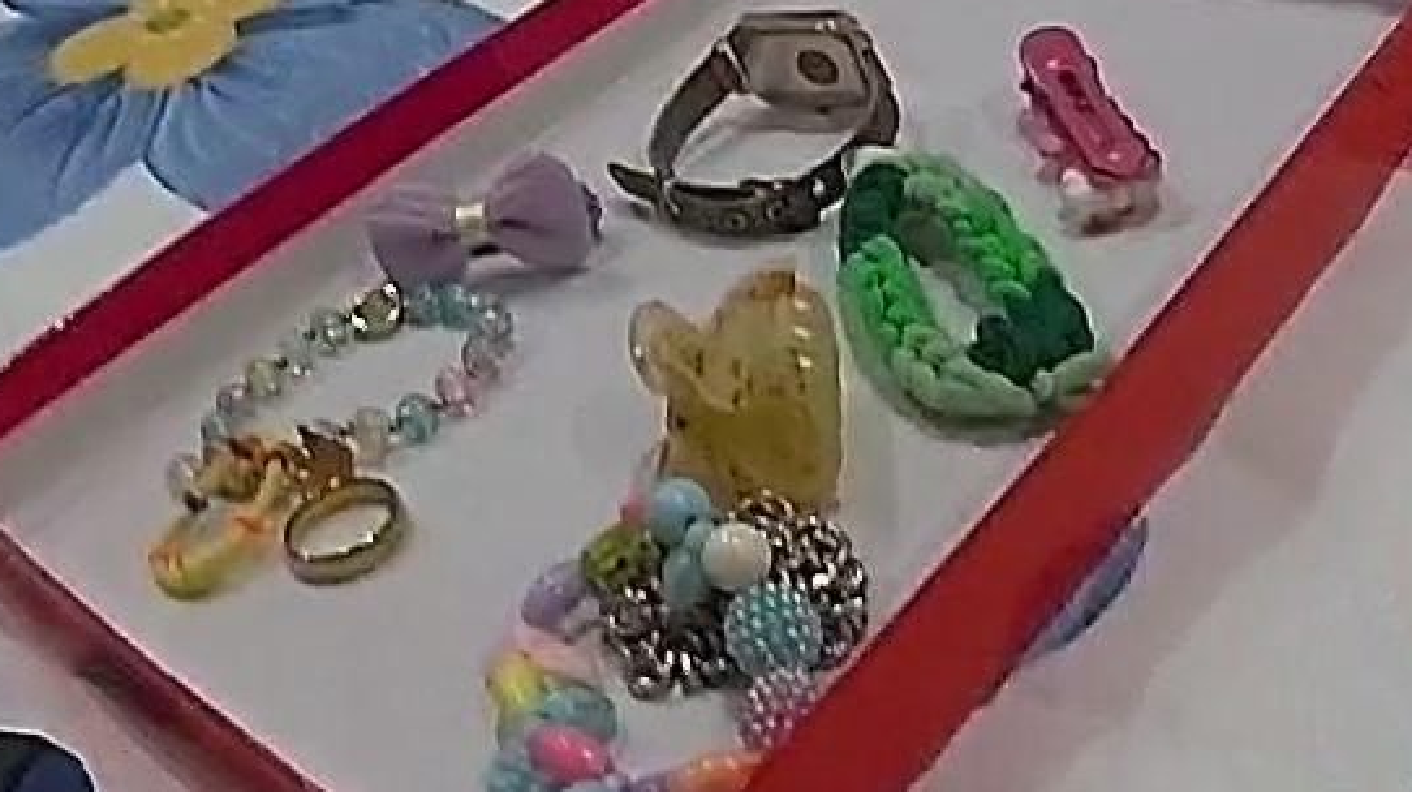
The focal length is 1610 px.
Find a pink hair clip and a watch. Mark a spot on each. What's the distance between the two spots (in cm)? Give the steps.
Pink hair clip: pixel (530, 209), depth ≈ 33.2 cm
Watch: pixel (806, 69), depth ≈ 36.5 cm
Gap in the image plane ≈ 6.8 cm
Depth gap = 36.5 - 33.2 = 3.3 cm
Distance = sqrt(gap in the image plane^2 + depth gap^2) = sqrt(6.8^2 + 3.3^2) = 7.6 cm
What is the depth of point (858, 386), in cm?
27.9
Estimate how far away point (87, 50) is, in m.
0.48
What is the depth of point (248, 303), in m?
0.34
